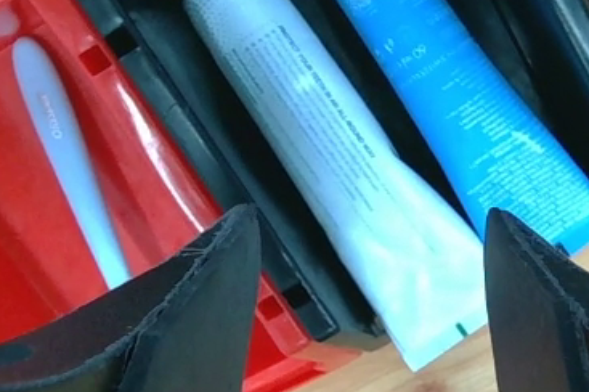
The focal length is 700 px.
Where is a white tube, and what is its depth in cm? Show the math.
Location: (408, 246)
Edges: (294, 182), (381, 128)
Apparent size = √((381 − 294)² + (182 − 128)²) = 102 px
True size ≈ 3.5 cm
Distance = focal length × true size / apparent size = 700 × 3.5 / 102 = 24.0 cm
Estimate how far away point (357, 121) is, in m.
0.232
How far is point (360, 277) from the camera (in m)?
0.243
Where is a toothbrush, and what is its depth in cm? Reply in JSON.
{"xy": [36, 73], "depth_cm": 25.3}
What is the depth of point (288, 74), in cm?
22.9
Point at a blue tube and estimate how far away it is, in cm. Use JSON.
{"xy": [512, 171], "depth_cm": 23.6}
